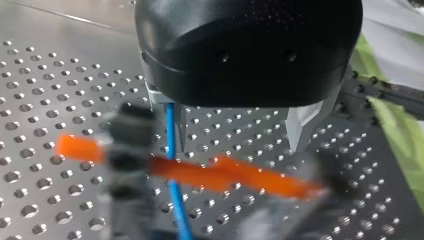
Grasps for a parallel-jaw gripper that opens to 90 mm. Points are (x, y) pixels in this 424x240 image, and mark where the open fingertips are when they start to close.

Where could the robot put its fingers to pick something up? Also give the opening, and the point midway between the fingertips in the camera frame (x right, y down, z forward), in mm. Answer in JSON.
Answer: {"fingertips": [[208, 163], [222, 221]], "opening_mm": 41, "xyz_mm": [0, 38, 189]}

